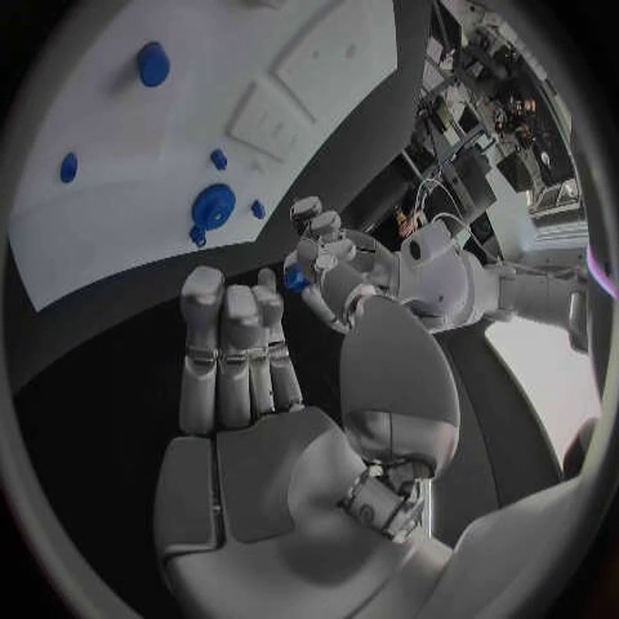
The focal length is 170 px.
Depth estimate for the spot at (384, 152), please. Depth: 16.3 inches.
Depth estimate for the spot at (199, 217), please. Depth: 7.0 inches.
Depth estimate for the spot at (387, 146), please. Depth: 15.2 inches.
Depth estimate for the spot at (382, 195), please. Depth: 44.0 inches.
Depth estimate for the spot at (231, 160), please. Depth: 6.3 inches.
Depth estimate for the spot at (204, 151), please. Depth: 5.0 inches.
